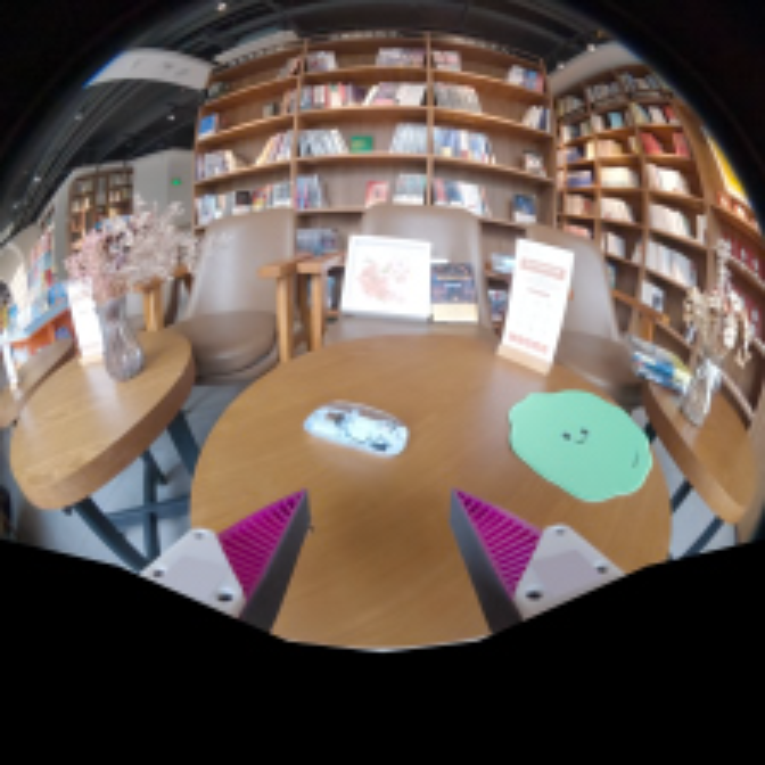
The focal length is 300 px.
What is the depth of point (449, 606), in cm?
16.7
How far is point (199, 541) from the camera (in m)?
0.086
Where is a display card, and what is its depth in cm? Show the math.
Position in the image: (387, 281)
Opposite edges: (346, 278), (428, 278)
Size in the image = 428 - 346 = 82 px
Physical size: about 28.1 cm
Distance = focal length * physical size / size in the image = 300 * 28.1 / 82 = 102.8 cm
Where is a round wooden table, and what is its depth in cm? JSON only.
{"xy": [411, 496], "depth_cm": 26.0}
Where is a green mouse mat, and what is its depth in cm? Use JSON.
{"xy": [578, 438], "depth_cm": 32.3}
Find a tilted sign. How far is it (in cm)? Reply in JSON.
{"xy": [537, 302], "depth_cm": 45.1}
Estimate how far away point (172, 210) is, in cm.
34.0
